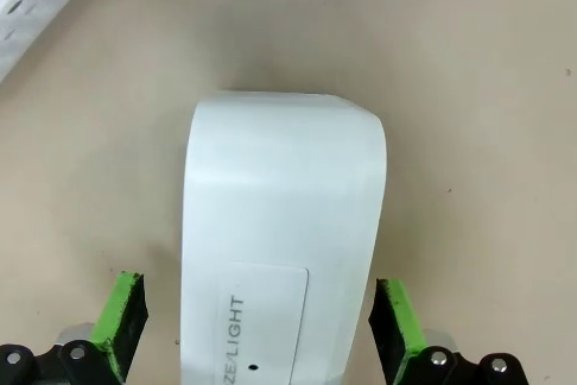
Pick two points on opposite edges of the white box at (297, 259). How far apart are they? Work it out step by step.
Physical size ≈ 4.7 cm
Edges: (182, 255), (371, 262)
Apparent size = √((371 - 182)² + (262 - 255)²) = 189 px
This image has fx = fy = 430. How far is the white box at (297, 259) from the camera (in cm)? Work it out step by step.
Distance from the camera = focal length × physical size / apparent size = 430 × 4.7 / 189 = 10.7 cm
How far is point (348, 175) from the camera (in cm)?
9.7
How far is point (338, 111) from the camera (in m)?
0.10
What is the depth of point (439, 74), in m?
0.16
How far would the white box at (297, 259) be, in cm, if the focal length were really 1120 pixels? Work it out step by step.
Distance from the camera = focal length × physical size / apparent size = 1120 × 4.7 / 189 = 27.9 cm
